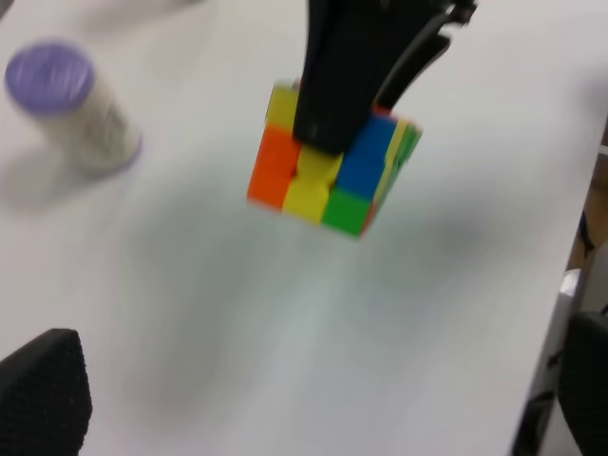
nearer to lens (the spot at pixel <60, 185> / the spot at pixel <73, 392>):
The spot at pixel <73, 392>.
nearer to lens (the spot at pixel <90, 178> / the purple-capped cream cylinder seen at <71, 105>):
The purple-capped cream cylinder seen at <71, 105>.
nearer to lens (the spot at pixel <398, 225> / the spot at pixel <43, 50>):
The spot at pixel <43, 50>.
nearer to lens (the spot at pixel <287, 415> / the spot at pixel <570, 351>):
The spot at pixel <570, 351>.
the spot at pixel <43, 50> / the purple-capped cream cylinder seen at <71, 105> distance:
0.045 metres.
the spot at pixel <287, 415> to the spot at pixel <90, 178> straight line:
0.267 metres.
line length the spot at pixel <60, 185> to the spot at pixel <570, 351>:
0.483 metres.
the spot at pixel <73, 392> / the spot at pixel <398, 225> distance:
0.401 metres.
